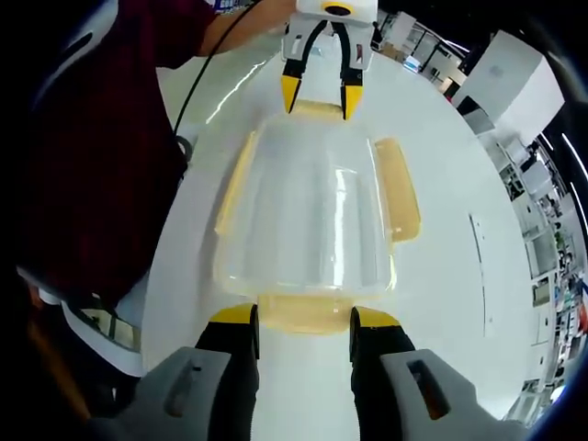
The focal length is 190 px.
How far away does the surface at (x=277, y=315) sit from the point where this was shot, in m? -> 0.12 meters
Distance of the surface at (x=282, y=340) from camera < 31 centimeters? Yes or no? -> Yes
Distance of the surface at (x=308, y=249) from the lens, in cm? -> 21 centimeters
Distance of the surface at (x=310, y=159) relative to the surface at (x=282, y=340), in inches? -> 9 inches
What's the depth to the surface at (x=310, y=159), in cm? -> 26 centimeters
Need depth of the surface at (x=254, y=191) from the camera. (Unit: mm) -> 236 millimeters
